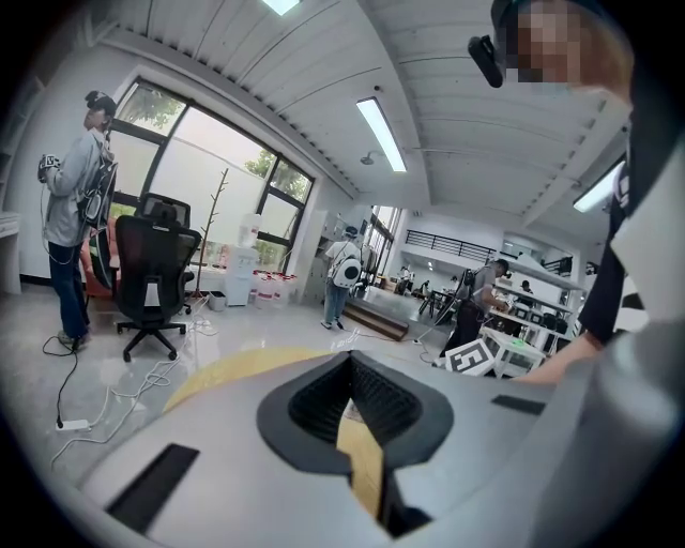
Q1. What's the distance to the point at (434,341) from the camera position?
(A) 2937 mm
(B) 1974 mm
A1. A

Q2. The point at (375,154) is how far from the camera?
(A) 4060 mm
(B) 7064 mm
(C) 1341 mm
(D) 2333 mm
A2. D

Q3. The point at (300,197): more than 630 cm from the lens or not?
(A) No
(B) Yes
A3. A

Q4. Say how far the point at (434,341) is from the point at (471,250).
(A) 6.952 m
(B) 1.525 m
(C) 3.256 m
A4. C

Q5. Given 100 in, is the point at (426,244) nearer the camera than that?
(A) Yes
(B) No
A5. B

